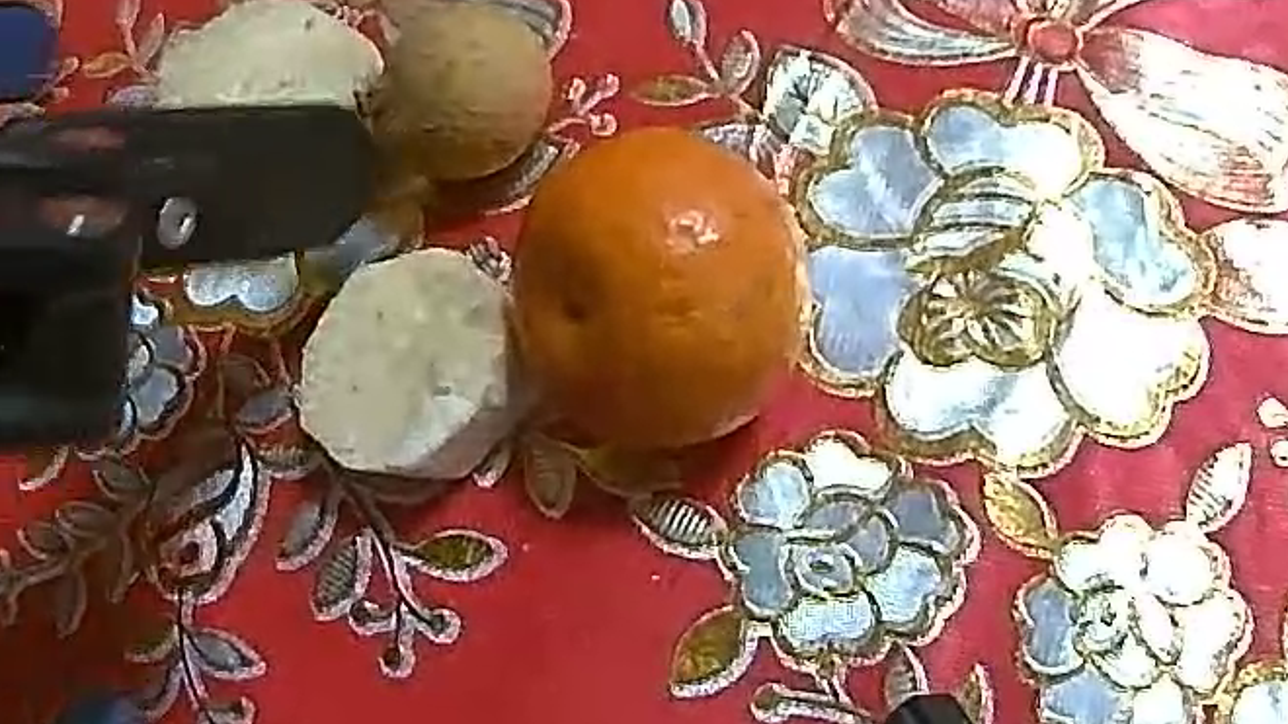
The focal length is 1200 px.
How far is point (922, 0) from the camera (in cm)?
15.4
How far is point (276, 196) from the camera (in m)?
0.141
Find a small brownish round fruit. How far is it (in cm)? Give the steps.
Location: (455, 102)
Edges: (443, 182), (486, 2)
Apparent size = √((486 − 443)² + (182 − 2)²) = 185 px
Real size ≈ 2.5 cm
Depth = focal length × real size ÷ apparent size = 1200 × 2.5 ÷ 185 = 16.2 cm
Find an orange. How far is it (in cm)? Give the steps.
Location: (662, 297)
Edges: (643, 128), (672, 447)
Apparent size = √((672 − 643)² + (447 − 128)²) = 320 px
Real size ≈ 3.5 cm
Depth = focal length × real size ÷ apparent size = 1200 × 3.5 ÷ 320 = 13.1 cm
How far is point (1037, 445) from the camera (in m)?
0.132
